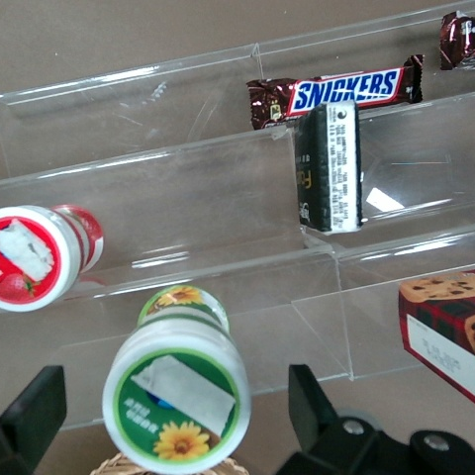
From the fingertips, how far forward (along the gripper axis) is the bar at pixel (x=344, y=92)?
The bar at pixel (x=344, y=92) is 171 millimetres ahead.

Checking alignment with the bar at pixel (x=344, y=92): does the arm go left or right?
Right for the bar at pixel (x=344, y=92).

